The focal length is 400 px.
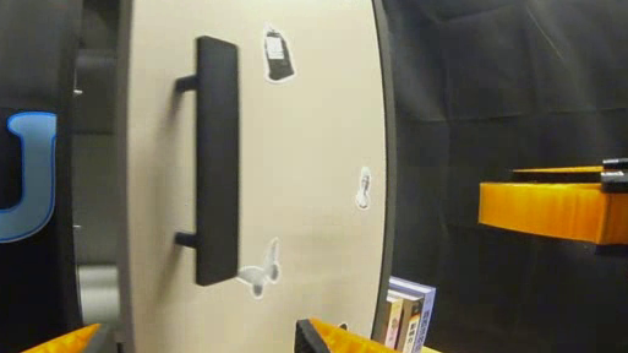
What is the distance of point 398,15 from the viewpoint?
1.50m

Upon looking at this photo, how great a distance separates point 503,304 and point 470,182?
1.609ft

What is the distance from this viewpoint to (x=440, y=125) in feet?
4.58

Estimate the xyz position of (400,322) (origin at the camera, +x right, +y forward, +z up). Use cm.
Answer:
(18.3, 70.1, -31.5)

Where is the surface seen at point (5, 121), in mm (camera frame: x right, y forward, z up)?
(-604, 592, 115)

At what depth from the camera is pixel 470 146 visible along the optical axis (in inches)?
51.60

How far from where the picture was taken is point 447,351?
1278 mm

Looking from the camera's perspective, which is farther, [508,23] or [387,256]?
[508,23]

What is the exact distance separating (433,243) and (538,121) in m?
0.60

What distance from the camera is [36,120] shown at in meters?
0.64

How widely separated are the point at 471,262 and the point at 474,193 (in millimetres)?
268

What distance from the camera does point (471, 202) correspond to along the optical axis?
130.1 centimetres

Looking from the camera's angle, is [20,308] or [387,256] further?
[20,308]

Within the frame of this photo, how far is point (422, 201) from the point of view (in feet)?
4.72

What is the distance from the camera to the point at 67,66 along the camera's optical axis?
0.903 ft

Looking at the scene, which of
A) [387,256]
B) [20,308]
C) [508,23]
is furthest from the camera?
[508,23]

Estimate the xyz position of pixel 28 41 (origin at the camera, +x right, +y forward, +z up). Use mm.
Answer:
(-587, 617, 326)

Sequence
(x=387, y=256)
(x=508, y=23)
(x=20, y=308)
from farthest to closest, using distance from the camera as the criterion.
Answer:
1. (x=508, y=23)
2. (x=20, y=308)
3. (x=387, y=256)

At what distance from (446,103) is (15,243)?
1405 mm

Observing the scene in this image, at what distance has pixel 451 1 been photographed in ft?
4.31

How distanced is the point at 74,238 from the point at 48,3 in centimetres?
71.8

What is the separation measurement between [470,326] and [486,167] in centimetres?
61.9
